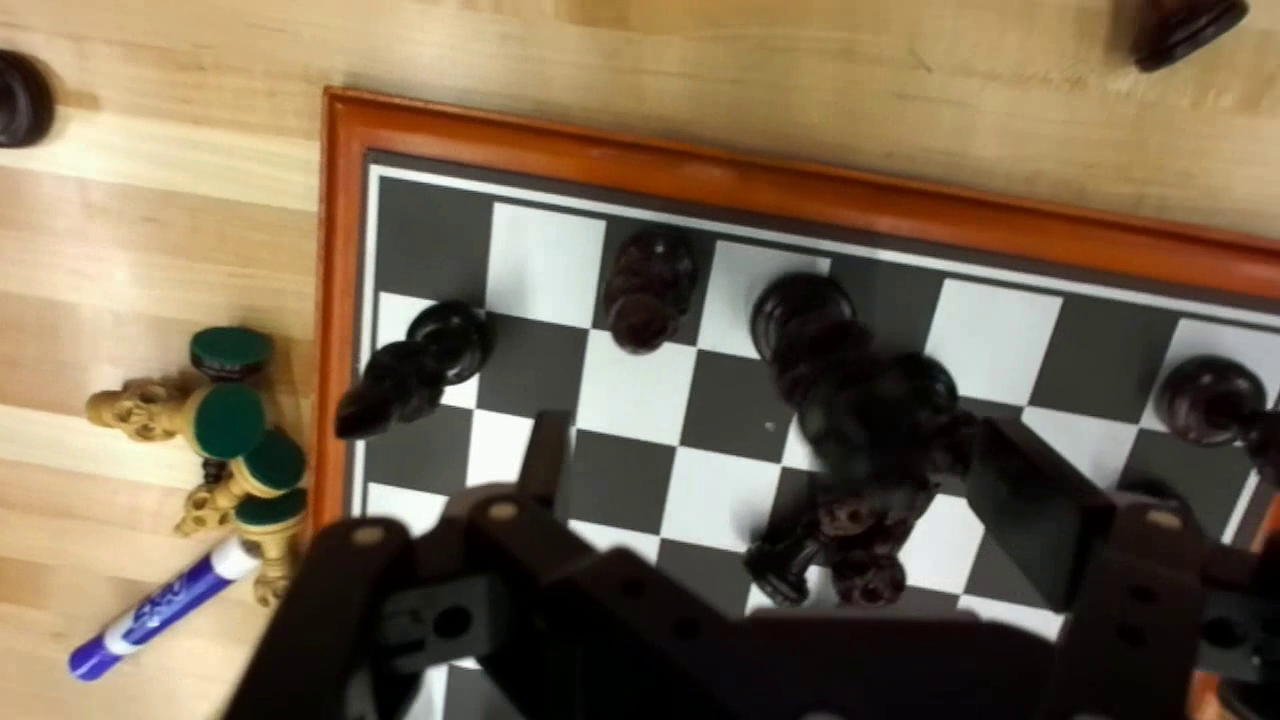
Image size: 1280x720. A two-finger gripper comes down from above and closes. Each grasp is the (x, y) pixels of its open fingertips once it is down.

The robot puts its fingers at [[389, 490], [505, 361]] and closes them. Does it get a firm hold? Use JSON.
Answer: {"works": false, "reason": "slips"}

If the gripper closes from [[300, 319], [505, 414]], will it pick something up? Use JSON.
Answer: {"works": true}

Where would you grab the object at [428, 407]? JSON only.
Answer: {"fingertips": [[353, 448], [447, 318]]}

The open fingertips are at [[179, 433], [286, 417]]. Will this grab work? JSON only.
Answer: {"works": true}

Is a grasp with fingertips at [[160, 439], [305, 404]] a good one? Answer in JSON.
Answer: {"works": true}

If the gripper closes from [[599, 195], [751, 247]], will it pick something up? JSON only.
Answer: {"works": false, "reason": "misses"}

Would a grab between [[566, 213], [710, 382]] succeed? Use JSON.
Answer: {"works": true}

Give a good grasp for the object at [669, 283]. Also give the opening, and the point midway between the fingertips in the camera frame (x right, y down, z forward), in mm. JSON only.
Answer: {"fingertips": [[576, 264], [723, 317]], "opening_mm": 45, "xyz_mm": [3, -20, 213]}

